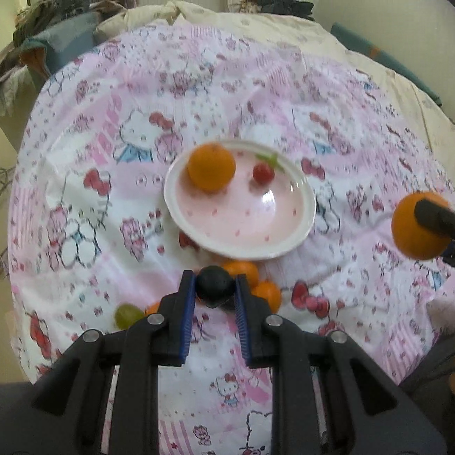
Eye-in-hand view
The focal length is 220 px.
The breadth of the dimpled orange at pixel (211,165) is about 0.061 m.
In the comparison between the pink white-rimmed plate and the pink cartoon-print cloth, the closer to the camera is the pink cartoon-print cloth.
The z-distance from the camera to the dimpled orange at pixel (211,165) is 0.258 m.
